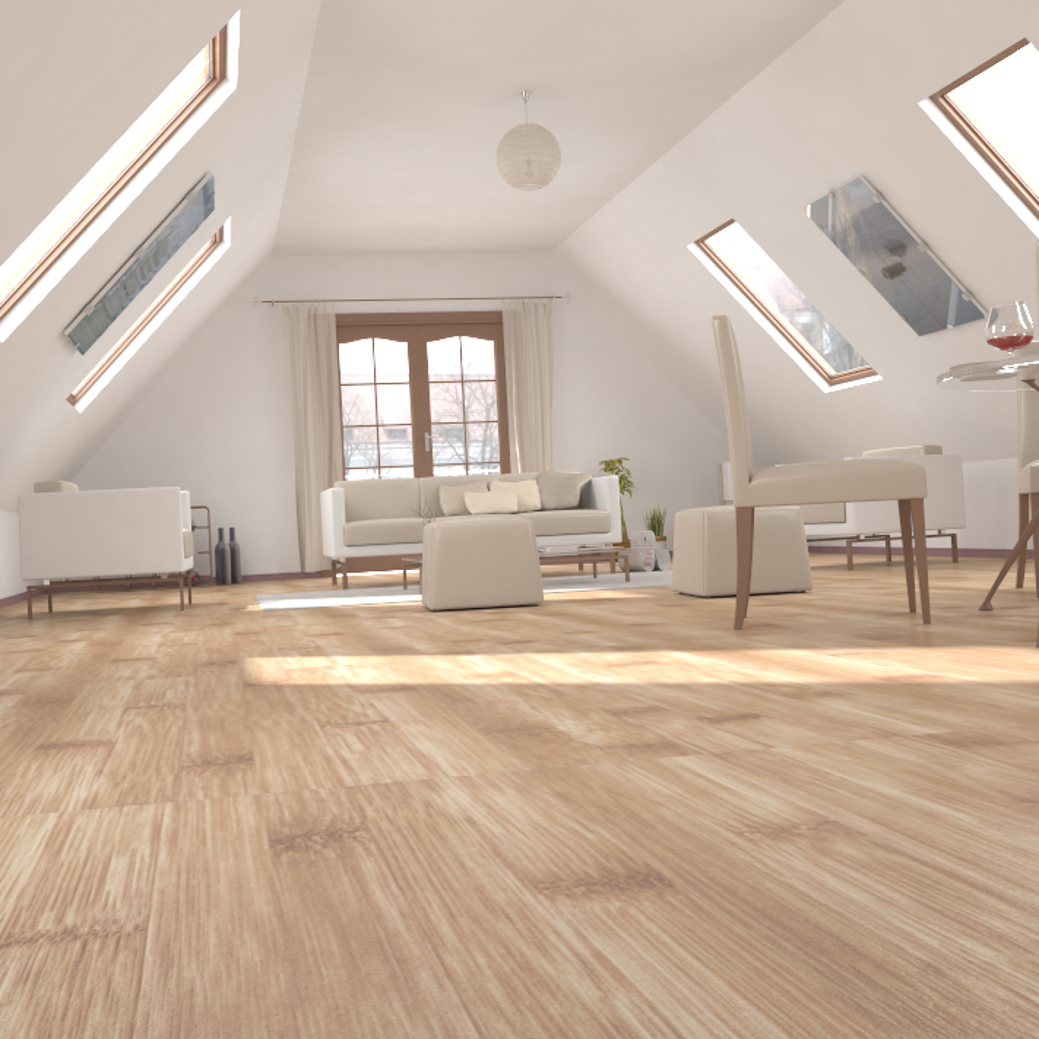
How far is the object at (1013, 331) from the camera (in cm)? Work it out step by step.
Endpoints: (1013, 301), (1013, 355)
Actual size: about 16.3 cm
Apparent size = 355 - 301 = 54 px
Focal length: about 1300 px
Depth = focal length * actual size / apparent size = 1300 * 16.3 / 54 = 392.4 cm
